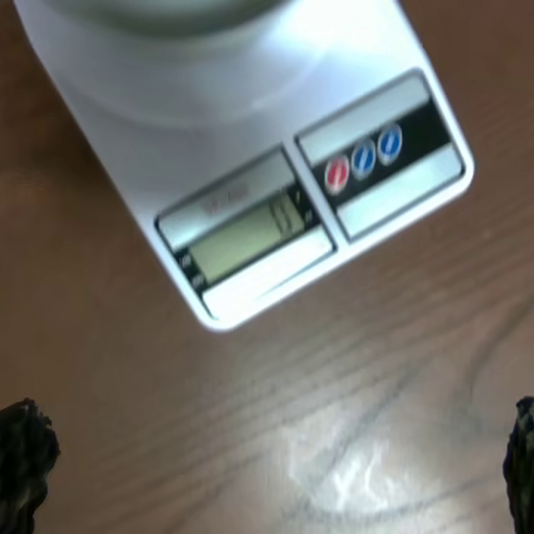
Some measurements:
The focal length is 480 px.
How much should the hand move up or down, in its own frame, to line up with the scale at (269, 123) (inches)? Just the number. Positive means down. -1.4
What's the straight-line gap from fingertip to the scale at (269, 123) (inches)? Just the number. 6.1
